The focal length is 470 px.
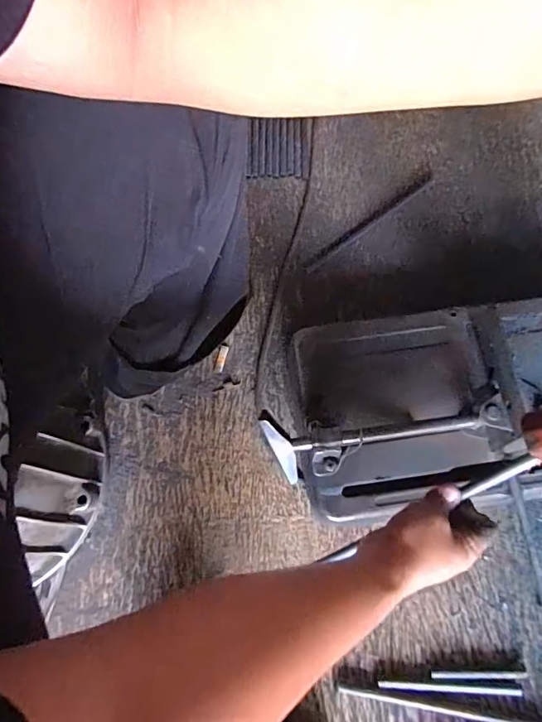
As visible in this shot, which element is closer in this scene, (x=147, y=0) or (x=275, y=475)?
(x=147, y=0)

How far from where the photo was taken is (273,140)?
0.796m

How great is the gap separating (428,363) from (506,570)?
279 millimetres

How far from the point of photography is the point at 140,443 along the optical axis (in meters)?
0.657

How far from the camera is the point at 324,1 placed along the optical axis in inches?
7.69

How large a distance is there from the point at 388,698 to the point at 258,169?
2.552 ft

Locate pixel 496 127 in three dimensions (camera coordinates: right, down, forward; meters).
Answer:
(0.388, -0.402, 0.801)

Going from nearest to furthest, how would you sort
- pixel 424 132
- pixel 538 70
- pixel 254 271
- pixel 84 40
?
pixel 538 70 < pixel 84 40 < pixel 254 271 < pixel 424 132

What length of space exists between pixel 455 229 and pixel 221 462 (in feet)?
1.714

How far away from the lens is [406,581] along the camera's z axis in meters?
0.363

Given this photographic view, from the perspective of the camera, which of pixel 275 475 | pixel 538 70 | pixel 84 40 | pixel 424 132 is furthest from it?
pixel 424 132

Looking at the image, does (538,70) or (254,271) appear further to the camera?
(254,271)

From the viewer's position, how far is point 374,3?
191 mm

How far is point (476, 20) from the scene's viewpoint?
185 mm

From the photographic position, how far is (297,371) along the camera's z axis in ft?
2.017

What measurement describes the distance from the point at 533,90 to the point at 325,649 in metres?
0.332

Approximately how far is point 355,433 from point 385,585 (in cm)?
21.9

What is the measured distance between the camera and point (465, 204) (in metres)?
0.772

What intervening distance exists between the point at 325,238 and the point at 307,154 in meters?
0.160

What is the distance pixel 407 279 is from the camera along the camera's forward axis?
2.431 feet

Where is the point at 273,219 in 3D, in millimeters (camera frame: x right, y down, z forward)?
(5, -234, 773)

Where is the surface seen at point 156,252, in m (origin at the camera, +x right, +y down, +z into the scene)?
(-0.088, -0.083, 0.358)

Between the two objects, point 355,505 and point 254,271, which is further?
point 254,271
